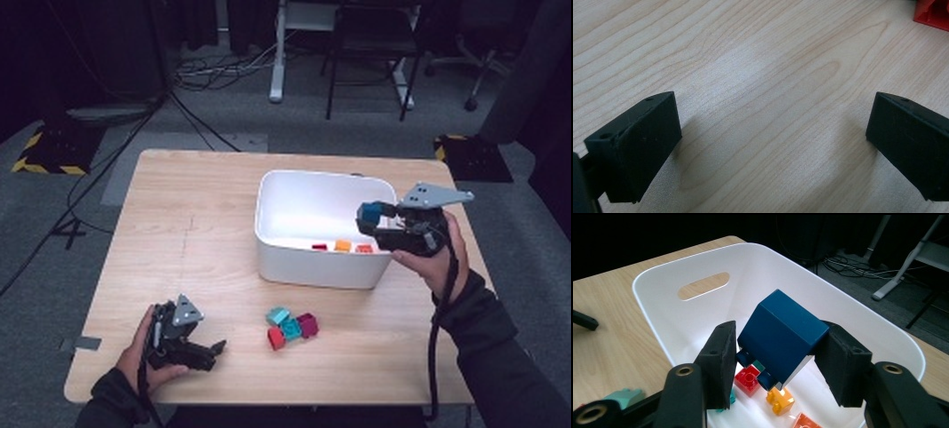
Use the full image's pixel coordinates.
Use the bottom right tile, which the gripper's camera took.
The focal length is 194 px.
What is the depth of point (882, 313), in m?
1.445
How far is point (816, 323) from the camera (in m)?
0.087
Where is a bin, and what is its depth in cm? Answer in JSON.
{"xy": [684, 321], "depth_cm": 29.0}
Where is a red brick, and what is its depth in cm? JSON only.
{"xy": [748, 378], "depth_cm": 26.7}
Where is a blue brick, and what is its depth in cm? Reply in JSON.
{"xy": [781, 332], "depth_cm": 8.6}
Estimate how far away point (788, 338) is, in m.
0.085
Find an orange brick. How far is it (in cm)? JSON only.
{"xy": [780, 400], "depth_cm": 24.4}
